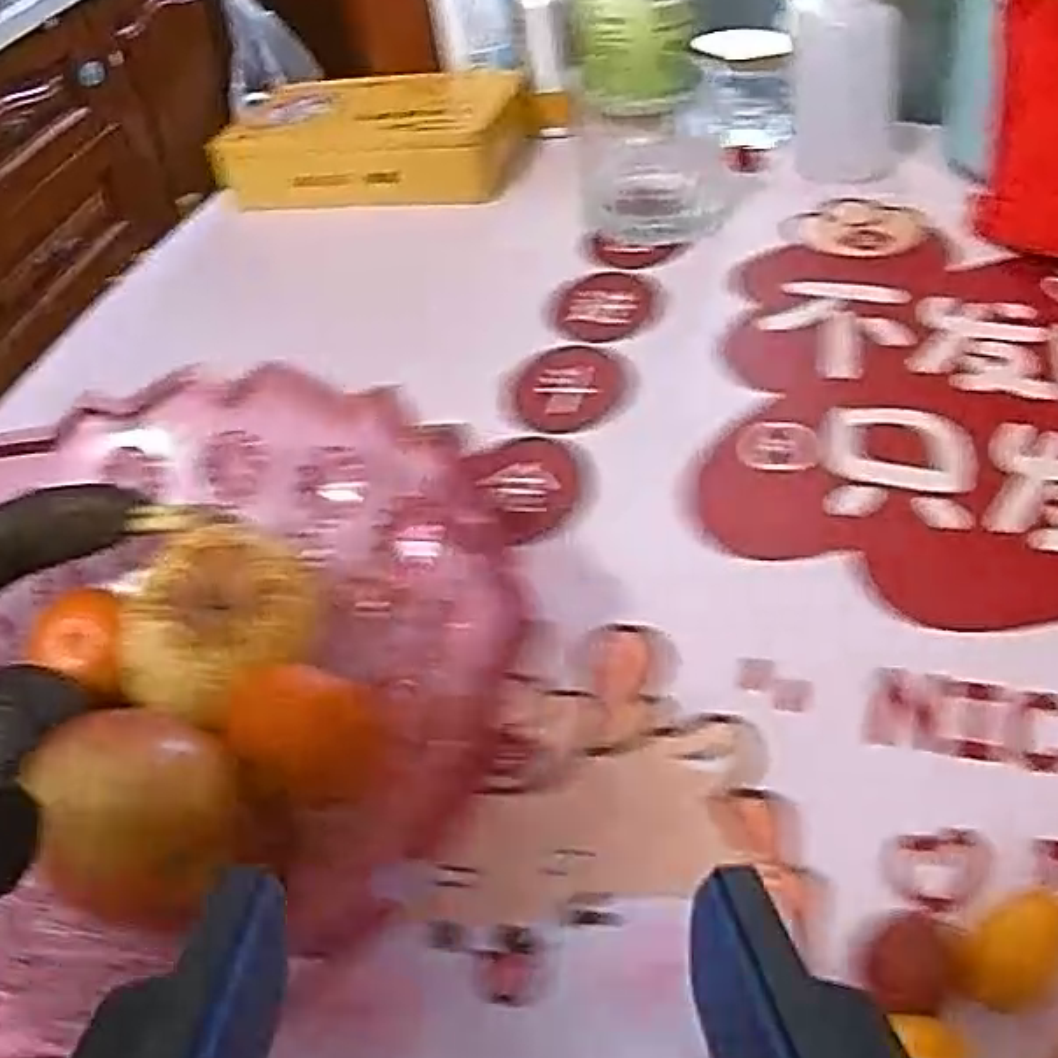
**If the orange at <303, 731> were pushed directly toward the centre of the photo, which way would it move in the image, left or right?**
right

**Should the camera swing left or right to carry the orange at <303, 731> away from the centre of the view?**
right

